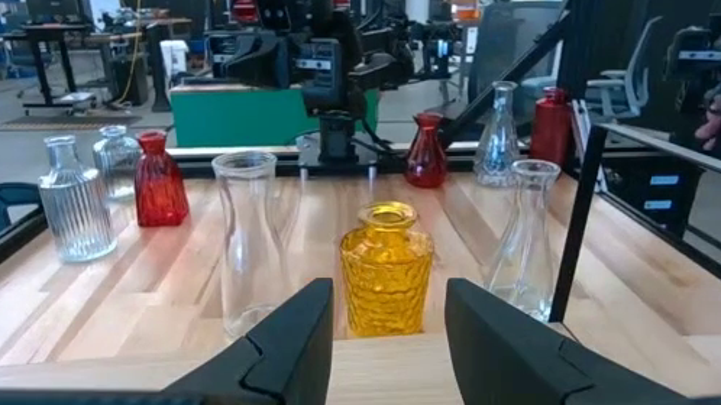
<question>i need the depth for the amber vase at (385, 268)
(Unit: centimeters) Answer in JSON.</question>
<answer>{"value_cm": 34}</answer>
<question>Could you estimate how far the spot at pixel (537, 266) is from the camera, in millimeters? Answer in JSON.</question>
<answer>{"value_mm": 382}</answer>
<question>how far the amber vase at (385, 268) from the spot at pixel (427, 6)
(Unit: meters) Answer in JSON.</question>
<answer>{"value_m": 4.74}</answer>
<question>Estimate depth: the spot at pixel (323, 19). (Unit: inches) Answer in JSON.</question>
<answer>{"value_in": 25}</answer>
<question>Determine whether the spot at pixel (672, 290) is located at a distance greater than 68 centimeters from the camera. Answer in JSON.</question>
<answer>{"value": false}</answer>
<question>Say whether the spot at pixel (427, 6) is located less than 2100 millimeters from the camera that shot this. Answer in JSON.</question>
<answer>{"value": false}</answer>
